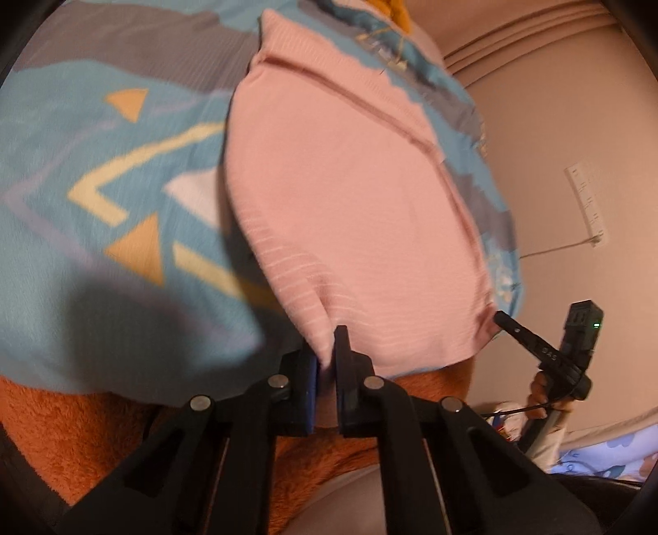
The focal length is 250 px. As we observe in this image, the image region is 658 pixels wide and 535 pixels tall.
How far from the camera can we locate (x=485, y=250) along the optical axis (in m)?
0.407

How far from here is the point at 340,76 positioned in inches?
9.45

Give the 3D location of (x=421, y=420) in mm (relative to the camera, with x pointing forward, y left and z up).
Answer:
(63, -28, -46)

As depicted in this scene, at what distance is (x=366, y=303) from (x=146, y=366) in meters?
0.134

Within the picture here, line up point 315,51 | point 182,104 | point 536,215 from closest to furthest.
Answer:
point 182,104 < point 315,51 < point 536,215

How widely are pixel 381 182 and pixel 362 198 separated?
4.3cm

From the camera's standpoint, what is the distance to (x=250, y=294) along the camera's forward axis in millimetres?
125

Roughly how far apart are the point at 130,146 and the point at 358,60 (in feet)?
1.407

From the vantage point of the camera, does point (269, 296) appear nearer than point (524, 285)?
Yes

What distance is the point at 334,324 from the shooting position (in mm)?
127

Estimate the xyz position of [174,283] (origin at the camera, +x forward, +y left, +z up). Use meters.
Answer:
(0.101, 0.072, -0.006)

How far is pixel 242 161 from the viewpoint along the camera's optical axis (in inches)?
5.28

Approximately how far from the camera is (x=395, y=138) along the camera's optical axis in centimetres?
29.3

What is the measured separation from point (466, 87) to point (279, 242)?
6.176 feet

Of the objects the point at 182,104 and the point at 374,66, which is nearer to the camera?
the point at 182,104

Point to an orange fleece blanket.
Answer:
(62,432)

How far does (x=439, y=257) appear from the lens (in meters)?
0.262

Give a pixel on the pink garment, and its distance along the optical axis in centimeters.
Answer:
[349,197], 19.1 centimeters

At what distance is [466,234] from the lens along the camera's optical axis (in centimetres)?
34.3
